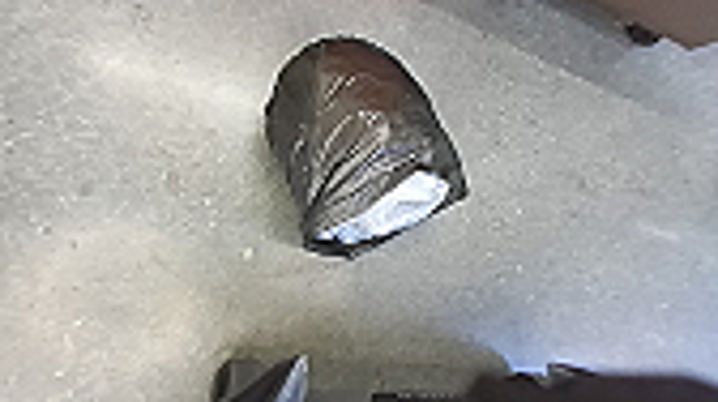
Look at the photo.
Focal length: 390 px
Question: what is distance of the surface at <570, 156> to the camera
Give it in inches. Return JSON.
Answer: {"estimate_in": 39.1}

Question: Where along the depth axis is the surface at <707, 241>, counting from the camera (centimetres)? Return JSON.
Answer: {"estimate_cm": 117.9}

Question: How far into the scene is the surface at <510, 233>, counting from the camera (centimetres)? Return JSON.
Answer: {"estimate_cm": 90.0}

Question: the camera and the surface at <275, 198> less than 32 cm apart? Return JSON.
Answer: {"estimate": false}

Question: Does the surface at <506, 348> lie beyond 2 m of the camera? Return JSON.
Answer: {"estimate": false}

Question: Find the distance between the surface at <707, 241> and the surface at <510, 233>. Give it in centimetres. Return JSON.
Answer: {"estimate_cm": 76.3}

